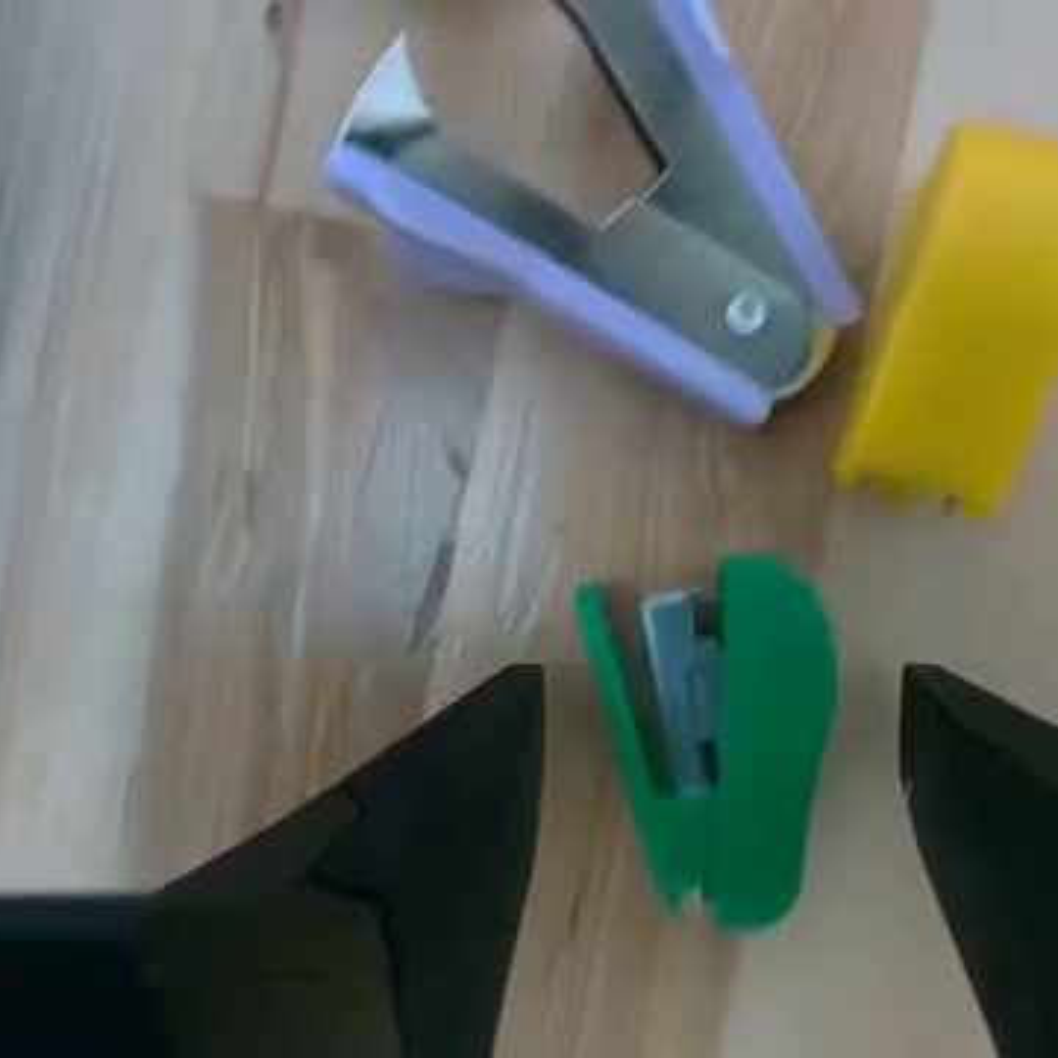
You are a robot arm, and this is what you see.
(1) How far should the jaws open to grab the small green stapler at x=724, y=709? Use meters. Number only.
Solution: 0.022
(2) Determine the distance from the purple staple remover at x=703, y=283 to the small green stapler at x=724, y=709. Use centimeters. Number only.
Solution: 4.5
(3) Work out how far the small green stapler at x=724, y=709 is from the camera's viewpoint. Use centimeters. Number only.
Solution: 9.8
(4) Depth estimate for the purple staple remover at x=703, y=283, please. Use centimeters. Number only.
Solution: 10.1
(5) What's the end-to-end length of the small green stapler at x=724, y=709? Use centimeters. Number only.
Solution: 3.5
